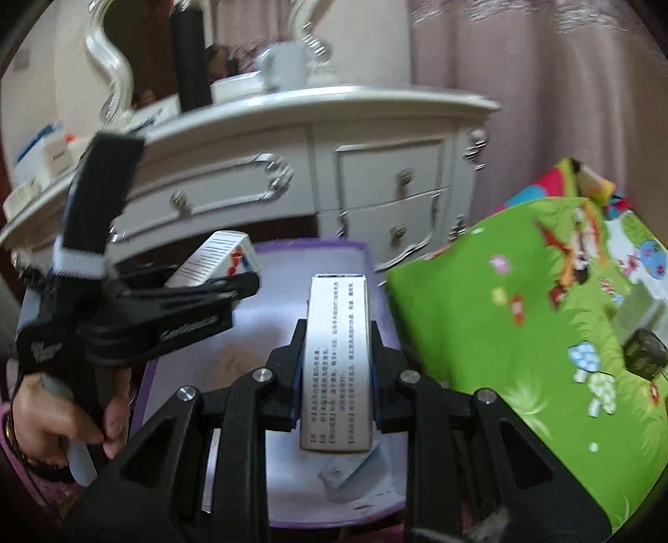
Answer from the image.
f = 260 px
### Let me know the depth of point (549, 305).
It's 210 millimetres away.

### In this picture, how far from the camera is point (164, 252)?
Looks like 428 millimetres.

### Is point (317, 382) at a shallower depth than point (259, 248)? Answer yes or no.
yes

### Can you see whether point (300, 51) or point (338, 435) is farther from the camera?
point (300, 51)

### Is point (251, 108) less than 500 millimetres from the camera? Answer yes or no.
yes

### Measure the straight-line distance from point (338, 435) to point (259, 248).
About 298 millimetres, straight-line.

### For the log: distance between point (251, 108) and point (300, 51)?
roughly 168 millimetres

